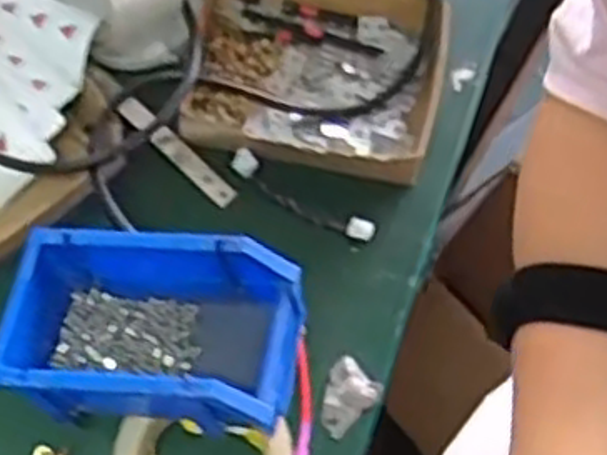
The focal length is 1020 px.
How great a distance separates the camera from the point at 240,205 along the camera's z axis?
28.12 inches

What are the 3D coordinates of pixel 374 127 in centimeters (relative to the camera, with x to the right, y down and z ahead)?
(5.2, -7.3, 74.0)

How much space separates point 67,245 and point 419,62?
1.004 ft

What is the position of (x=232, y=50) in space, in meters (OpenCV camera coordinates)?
(-0.052, -0.130, 0.756)

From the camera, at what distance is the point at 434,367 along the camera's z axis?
49.93 inches

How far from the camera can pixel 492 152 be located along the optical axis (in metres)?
1.44

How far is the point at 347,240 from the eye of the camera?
2.323 feet

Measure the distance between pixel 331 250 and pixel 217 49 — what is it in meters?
0.18

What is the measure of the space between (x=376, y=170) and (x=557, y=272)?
360mm

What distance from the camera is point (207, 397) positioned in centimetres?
54.9

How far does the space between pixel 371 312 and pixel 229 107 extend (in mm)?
178

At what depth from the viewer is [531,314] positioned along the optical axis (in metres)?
0.35

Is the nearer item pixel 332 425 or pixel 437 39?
pixel 332 425

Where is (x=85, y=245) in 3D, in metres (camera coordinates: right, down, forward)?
(-0.130, 0.011, 0.614)

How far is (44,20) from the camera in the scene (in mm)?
707

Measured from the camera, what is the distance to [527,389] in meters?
0.34

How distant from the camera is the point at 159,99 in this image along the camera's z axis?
0.72 m

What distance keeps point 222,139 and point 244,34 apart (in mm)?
96

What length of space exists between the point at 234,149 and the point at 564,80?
37.8 cm
